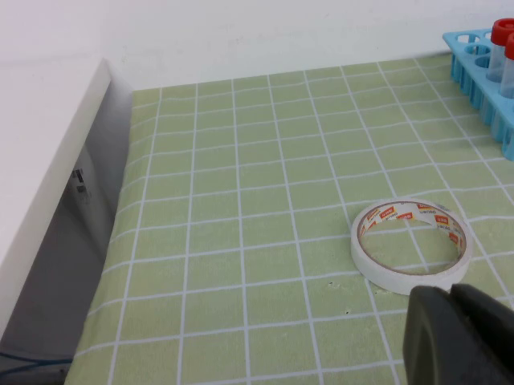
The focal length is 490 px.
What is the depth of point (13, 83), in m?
0.620
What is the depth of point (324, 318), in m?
0.372
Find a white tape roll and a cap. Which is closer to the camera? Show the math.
White tape roll: pixel (400, 282), depth ≈ 37.5 cm
Cap: pixel (500, 27), depth ≈ 49.2 cm
Comparison: 37.5 < 49.2
Closer: white tape roll
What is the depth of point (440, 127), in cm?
56.1
